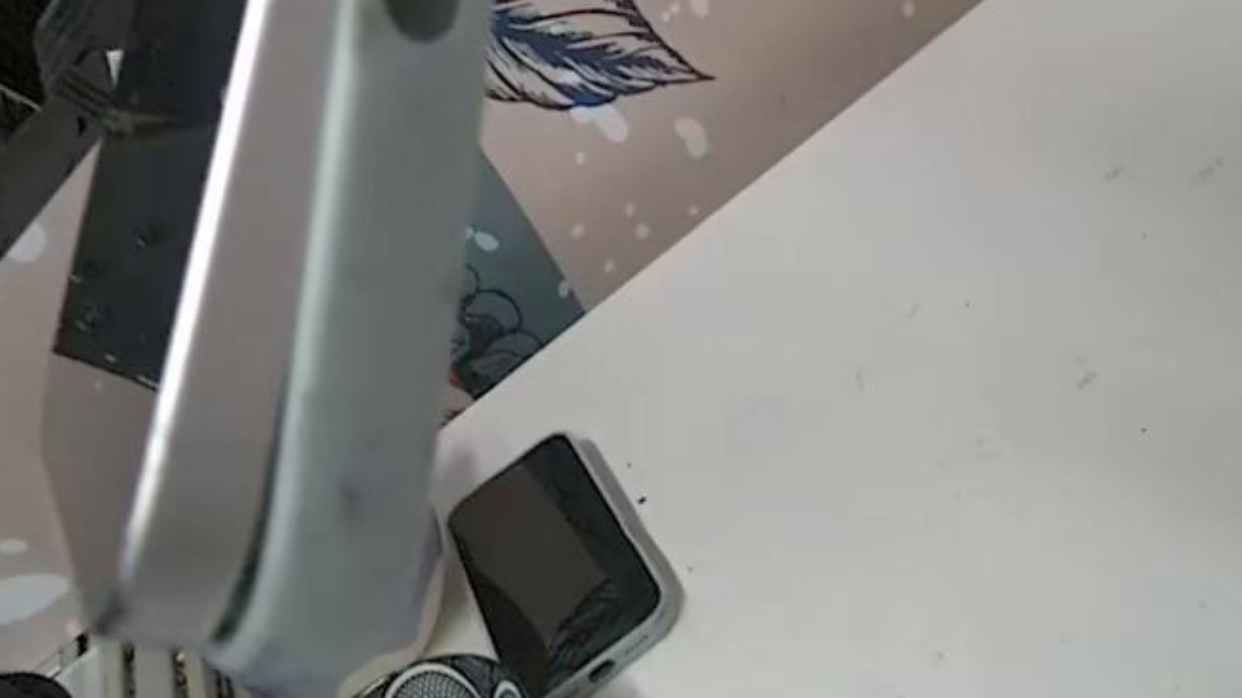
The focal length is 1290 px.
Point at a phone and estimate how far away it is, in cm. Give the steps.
Location: (573, 586)
Edge pixels: (484, 622), (639, 521)
Apparent span = √((639 - 484)² + (622 - 521)²) = 185 px
Real span ≈ 7.6 cm
Depth = focal length · real span / apparent span = 1290 · 7.6 / 185 = 53.0 cm
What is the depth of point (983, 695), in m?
0.398
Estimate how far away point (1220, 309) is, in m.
0.468
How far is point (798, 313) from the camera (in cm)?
61.0
